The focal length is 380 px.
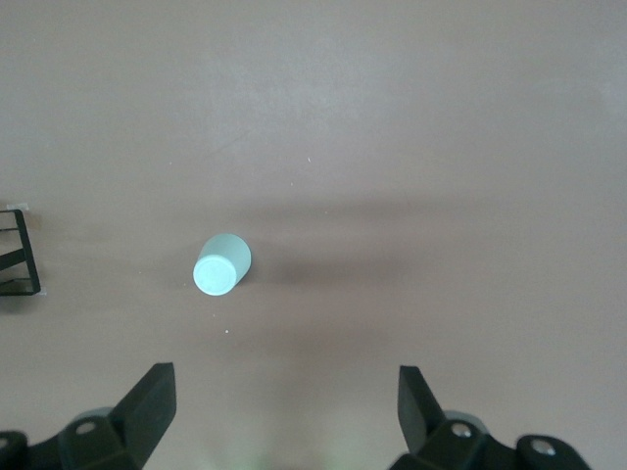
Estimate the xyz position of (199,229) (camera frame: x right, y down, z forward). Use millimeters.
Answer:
(-172, -10, 560)

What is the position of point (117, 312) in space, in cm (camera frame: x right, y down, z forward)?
(-31.2, 12.0, 59.1)

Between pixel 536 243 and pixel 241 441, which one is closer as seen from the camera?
pixel 536 243

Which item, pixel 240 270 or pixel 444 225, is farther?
pixel 444 225

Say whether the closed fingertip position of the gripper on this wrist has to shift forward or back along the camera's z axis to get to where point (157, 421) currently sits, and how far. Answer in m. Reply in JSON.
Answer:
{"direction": "back", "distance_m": 0.030}

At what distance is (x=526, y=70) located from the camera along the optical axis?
1.677 feet

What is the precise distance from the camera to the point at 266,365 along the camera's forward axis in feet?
2.022

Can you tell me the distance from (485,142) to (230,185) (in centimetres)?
36.8

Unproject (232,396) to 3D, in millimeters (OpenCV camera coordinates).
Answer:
(-139, 266, 630)

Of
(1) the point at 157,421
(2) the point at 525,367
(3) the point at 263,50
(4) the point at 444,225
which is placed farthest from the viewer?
(2) the point at 525,367

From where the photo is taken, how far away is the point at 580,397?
638 mm

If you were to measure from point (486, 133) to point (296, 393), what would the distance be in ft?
1.637

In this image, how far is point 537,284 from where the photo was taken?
0.588 meters

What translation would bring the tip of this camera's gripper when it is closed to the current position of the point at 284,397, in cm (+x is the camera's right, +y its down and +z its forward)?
(-4.2, 20.9, 46.7)

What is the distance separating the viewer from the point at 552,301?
59.5 centimetres

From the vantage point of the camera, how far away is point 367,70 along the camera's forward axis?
0.509 meters

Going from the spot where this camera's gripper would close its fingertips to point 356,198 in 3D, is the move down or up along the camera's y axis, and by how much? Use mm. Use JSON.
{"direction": "up", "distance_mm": 115}

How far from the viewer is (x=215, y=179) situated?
543mm

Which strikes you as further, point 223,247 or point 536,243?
point 536,243

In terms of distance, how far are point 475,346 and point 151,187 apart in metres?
0.560

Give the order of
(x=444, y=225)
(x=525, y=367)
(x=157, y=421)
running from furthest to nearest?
(x=525, y=367) → (x=444, y=225) → (x=157, y=421)

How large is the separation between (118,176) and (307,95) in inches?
11.54

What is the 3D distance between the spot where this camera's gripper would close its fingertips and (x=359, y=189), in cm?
41.2

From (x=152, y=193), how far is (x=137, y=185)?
0.023 m

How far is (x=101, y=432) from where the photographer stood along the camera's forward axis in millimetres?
110

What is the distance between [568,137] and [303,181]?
1.256 feet

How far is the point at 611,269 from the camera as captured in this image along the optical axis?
58.3 centimetres
